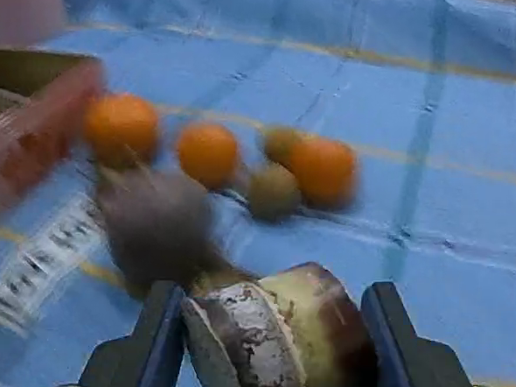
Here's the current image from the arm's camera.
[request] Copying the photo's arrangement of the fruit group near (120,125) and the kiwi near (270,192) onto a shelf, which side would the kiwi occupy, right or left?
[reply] Right
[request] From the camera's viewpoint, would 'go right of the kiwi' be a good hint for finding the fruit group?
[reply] No
